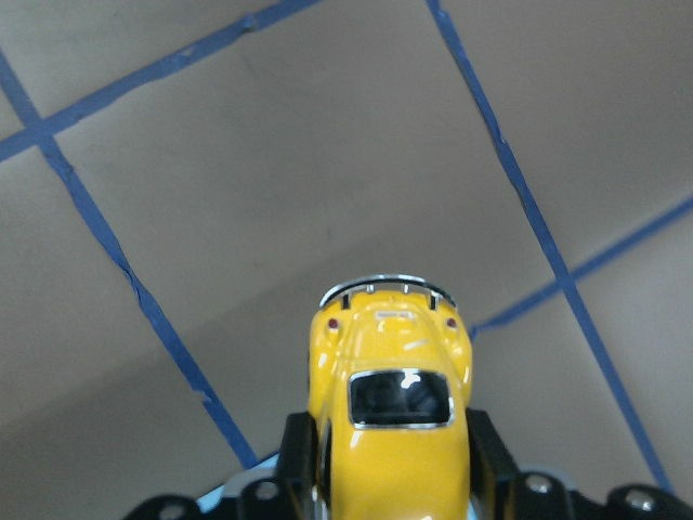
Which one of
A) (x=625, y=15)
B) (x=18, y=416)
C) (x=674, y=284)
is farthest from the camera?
(x=674, y=284)

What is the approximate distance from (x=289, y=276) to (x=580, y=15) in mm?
249

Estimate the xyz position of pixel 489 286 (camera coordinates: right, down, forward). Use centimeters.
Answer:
(9.2, 1.7, 32.8)

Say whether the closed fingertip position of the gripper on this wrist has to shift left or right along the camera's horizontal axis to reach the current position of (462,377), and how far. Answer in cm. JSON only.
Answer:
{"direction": "right", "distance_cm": 2.4}

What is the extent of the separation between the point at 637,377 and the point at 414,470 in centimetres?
29.4

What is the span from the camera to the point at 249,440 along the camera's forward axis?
313 mm

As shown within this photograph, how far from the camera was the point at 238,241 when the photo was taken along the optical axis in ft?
0.99

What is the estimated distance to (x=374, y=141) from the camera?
30.8 cm

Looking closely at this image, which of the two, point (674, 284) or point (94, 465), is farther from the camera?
point (674, 284)

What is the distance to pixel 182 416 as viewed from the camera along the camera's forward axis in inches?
12.01

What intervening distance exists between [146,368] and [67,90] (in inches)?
6.46

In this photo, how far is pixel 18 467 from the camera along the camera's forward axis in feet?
0.96

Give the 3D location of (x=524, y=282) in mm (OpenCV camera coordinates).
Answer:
(116, 15, 332)

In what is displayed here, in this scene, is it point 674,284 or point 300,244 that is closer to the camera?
point 300,244

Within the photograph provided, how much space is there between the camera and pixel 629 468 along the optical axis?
0.36 meters

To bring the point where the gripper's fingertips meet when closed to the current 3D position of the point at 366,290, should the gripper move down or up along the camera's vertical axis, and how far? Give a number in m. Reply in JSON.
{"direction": "up", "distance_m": 0.047}

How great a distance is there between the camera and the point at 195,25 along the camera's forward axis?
0.937ft

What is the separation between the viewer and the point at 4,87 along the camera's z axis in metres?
0.27

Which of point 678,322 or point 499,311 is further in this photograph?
point 678,322

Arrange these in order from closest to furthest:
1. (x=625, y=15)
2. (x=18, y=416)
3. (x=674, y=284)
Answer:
(x=18, y=416)
(x=625, y=15)
(x=674, y=284)

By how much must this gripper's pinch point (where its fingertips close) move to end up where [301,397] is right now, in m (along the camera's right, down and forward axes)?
(-0.041, 0.028, 0.156)

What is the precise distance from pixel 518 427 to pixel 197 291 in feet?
0.75

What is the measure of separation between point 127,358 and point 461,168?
9.20 inches

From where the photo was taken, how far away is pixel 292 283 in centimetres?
30.8

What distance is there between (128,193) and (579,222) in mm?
284

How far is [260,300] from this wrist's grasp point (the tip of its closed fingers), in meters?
0.16

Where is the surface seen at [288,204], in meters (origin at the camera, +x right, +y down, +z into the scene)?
(-0.036, -0.034, 0.303)
